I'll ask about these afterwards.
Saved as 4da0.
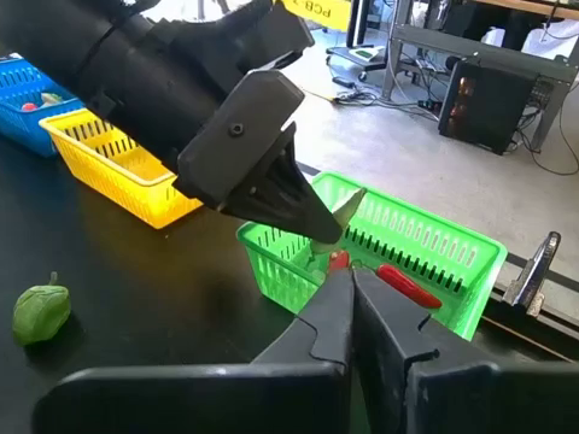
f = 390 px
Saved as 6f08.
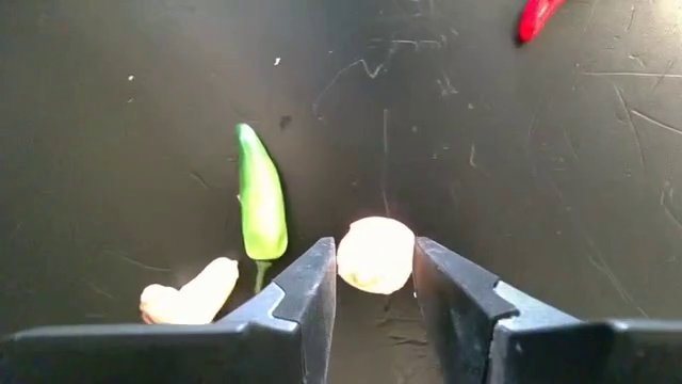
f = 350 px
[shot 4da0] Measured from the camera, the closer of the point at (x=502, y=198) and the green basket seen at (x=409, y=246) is the green basket seen at (x=409, y=246).
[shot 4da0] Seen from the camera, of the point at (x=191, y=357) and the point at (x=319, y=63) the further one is the point at (x=319, y=63).
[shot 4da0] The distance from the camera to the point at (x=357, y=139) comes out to ninety-seven inches.
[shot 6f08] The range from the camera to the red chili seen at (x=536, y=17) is five inches.
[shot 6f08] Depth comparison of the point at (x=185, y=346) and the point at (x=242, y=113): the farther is the point at (x=242, y=113).
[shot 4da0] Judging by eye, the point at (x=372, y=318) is three inches from the camera.
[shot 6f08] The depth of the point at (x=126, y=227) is five inches.
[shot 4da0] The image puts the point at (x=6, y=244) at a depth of thirteen inches.
